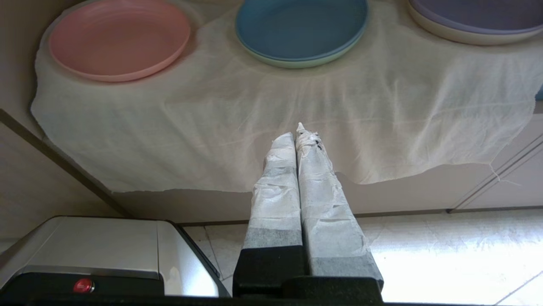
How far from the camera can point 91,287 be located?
0.450m

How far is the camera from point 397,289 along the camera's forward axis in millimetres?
642

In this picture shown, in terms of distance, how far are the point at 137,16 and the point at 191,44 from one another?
13.3 centimetres

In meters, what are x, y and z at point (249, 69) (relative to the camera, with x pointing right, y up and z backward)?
(-0.034, 0.120, -0.387)

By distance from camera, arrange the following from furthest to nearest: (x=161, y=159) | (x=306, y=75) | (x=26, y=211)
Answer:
(x=26, y=211) > (x=161, y=159) > (x=306, y=75)

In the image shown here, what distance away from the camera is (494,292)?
628mm

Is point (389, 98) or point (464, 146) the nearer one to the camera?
point (389, 98)

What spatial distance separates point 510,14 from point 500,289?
23.43 inches

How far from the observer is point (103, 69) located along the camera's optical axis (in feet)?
1.277

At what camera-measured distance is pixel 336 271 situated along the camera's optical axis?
0.069 metres

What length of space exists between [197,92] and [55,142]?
232mm

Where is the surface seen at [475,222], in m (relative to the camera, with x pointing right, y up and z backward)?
(0.533, -0.179, -0.720)

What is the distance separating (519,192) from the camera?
0.647 meters

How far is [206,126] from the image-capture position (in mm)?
394

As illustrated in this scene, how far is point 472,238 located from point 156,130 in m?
0.785

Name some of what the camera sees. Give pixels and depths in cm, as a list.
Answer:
- hanging white cloth (297, 111): 38.5 cm
- pink plate (119, 39): 43.3 cm

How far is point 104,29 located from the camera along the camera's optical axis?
1.457ft

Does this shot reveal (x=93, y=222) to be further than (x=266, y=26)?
Yes
